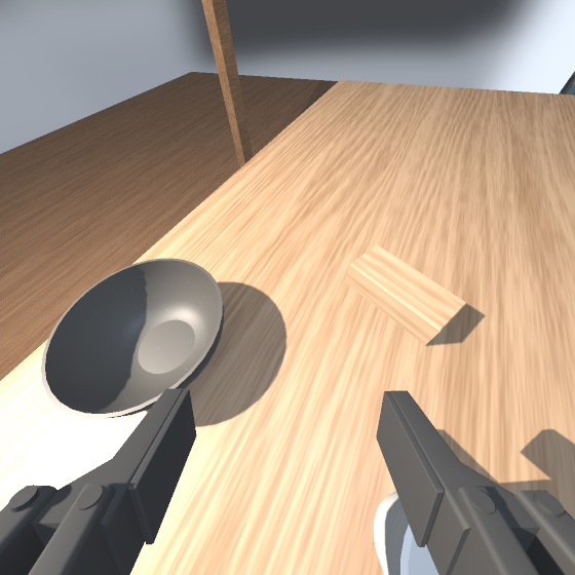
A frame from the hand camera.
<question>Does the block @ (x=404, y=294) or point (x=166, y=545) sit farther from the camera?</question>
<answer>the block @ (x=404, y=294)</answer>
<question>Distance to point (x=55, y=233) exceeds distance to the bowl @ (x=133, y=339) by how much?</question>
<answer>around 154.8 cm</answer>
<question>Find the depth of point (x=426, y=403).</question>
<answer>around 21.7 cm</answer>
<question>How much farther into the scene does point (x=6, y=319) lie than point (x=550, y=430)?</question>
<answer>around 116.8 cm</answer>
